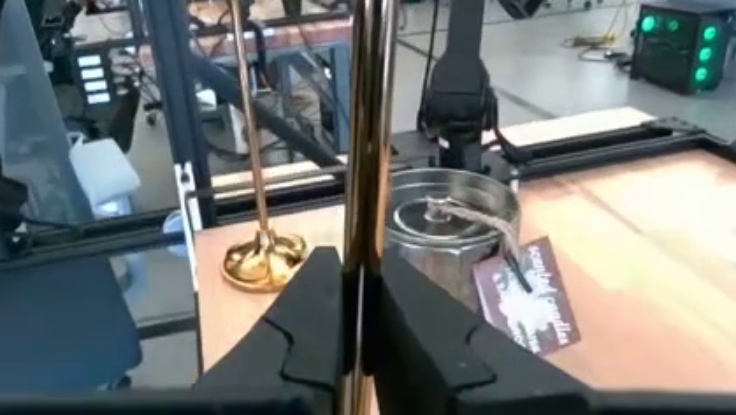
From where this photo was taken, how far away is the spot at pixel (x=225, y=153), in centimeters?
=> 243.5 cm
depth check: the tall gold candle stick holder at (x=359, y=72) beyond the silver round holder at (x=450, y=236)?
=> nope
Depth reading at the spot at pixel (x=310, y=203), in centimeters?
=> 76.0 cm
The spot at pixel (x=151, y=41) vs the spot at pixel (x=20, y=27): is the first one nearer the camera?
=> yep
